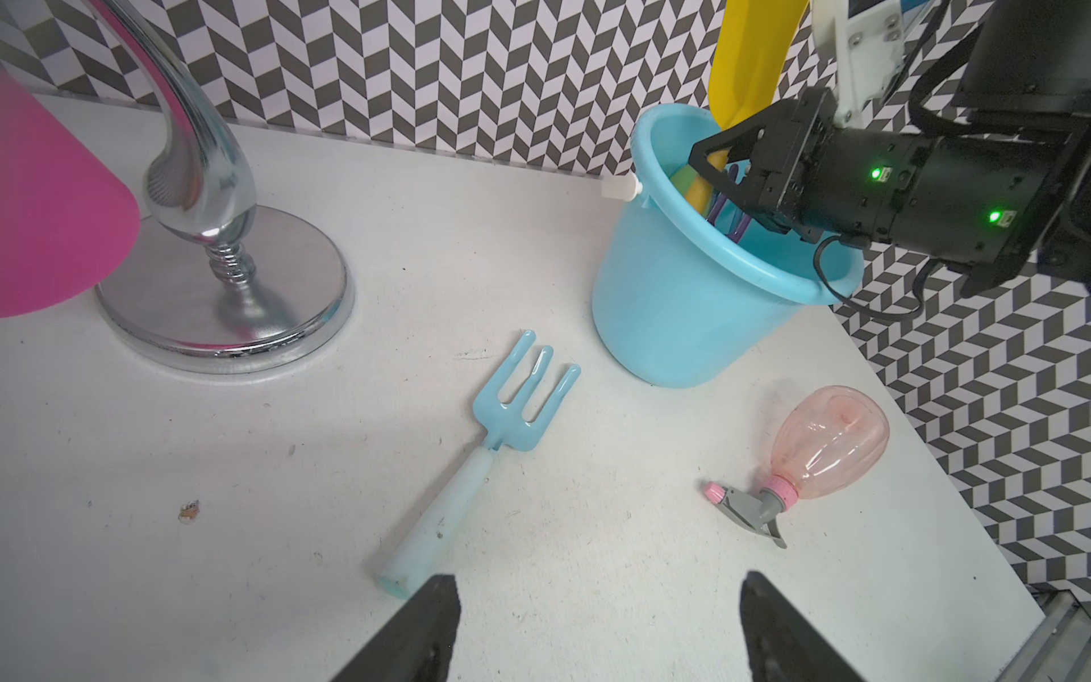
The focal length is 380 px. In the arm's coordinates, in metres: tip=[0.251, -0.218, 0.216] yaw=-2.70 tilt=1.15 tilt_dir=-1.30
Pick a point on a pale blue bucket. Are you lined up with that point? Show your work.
Pale blue bucket: pixel (691, 296)
Spot straight below the gripper: (461, 631)
Offset right in the picture: about 0.127 m
Offset up in the picture: about 0.203 m
Picture right, in the arm's axes = (cos(yaw), sin(yaw)) = (cos(-2.70), sin(-2.70)) = (-0.904, -0.427)
Picture up, in the arm's axes = (-sin(yaw), cos(yaw)) = (0.427, -0.904)
Move = offset right * picture right + offset up * picture up = 0.127 * (-0.904, -0.427) + 0.203 * (0.427, -0.904) = (-0.028, -0.238) m
Target = tip + move = (0.251, -0.218) + (-0.028, -0.238) = (0.223, -0.456) m
Length of the move = sqrt((-0.028)^2 + (-0.238)^2) = 0.240 m
Lined up (within 0.02 m)? 0.240 >= 0.02, so no
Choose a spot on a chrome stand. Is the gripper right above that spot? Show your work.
Chrome stand: pixel (240, 318)
Spot straight below the gripper: (461, 631)
Offset right in the picture: about -0.190 m
Offset up in the picture: about 0.173 m
Picture right, in the arm's axes = (cos(yaw), sin(yaw)) = (cos(-2.70), sin(-2.70)) = (-0.904, -0.427)
Picture up, in the arm's axes = (-sin(yaw), cos(yaw)) = (0.427, -0.904)
Move = offset right * picture right + offset up * picture up = -0.190 * (-0.904, -0.427) + 0.173 * (0.427, -0.904) = (0.246, -0.075) m
Target = tip + move = (0.251, -0.218) + (0.246, -0.075) = (0.497, -0.293) m
Length of the move = sqrt(0.246^2 + (-0.075)^2) = 0.257 m
Lined up (within 0.02 m)? 0.257 >= 0.02, so no
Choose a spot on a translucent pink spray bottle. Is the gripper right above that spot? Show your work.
Translucent pink spray bottle: pixel (835, 432)
Spot straight below the gripper: (461, 631)
Offset right in the picture: about 0.329 m
Offset up in the picture: about 0.158 m
Picture right, in the arm's axes = (cos(yaw), sin(yaw)) = (cos(-2.70), sin(-2.70)) = (-0.904, -0.427)
Picture up, in the arm's axes = (-sin(yaw), cos(yaw)) = (0.427, -0.904)
Move = offset right * picture right + offset up * picture up = 0.329 * (-0.904, -0.427) + 0.158 * (0.427, -0.904) = (-0.230, -0.283) m
Target = tip + move = (0.251, -0.218) + (-0.230, -0.283) = (0.021, -0.501) m
Length of the move = sqrt((-0.230)^2 + (-0.283)^2) = 0.365 m
Lined up (within 0.02 m)? 0.365 >= 0.02, so no
